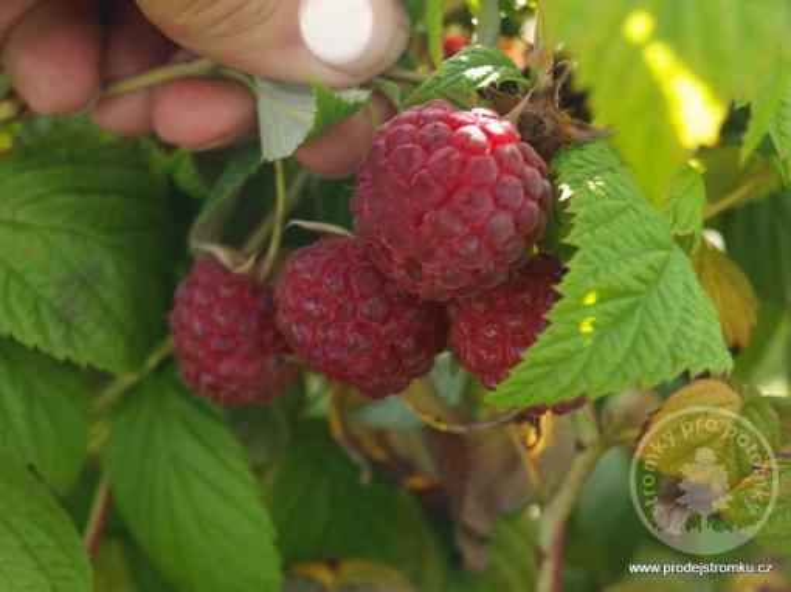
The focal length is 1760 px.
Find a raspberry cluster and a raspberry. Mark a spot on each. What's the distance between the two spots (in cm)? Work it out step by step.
Raspberry cluster: pixel (391, 271), depth ≈ 19.9 cm
Raspberry: pixel (450, 200), depth ≈ 19.0 cm
Difference across the image ≈ 1.0 cm
Depth difference = 19.9 − 19.0 = 0.9 cm
Straight-line distance = √(difference across the image² + depth difference²) = √(1.0² + 0.9²) = 1.3 cm
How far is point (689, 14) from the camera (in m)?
0.147
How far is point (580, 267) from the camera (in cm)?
18.4
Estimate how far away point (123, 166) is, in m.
0.259
